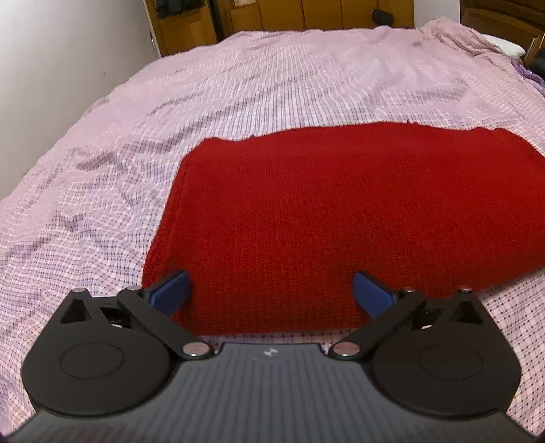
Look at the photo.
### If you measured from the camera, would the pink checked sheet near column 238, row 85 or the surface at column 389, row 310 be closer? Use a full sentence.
Of the pink checked sheet near column 238, row 85 and the surface at column 389, row 310, the one in front from the camera's view is the surface at column 389, row 310.

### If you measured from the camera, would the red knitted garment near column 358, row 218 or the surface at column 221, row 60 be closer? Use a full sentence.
Of the red knitted garment near column 358, row 218 and the surface at column 221, row 60, the one in front from the camera's view is the red knitted garment near column 358, row 218.

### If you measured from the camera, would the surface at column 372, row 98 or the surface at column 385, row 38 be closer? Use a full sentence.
Of the surface at column 372, row 98 and the surface at column 385, row 38, the one in front from the camera's view is the surface at column 372, row 98.

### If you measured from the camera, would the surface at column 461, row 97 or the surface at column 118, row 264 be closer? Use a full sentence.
Of the surface at column 461, row 97 and the surface at column 118, row 264, the one in front from the camera's view is the surface at column 118, row 264.

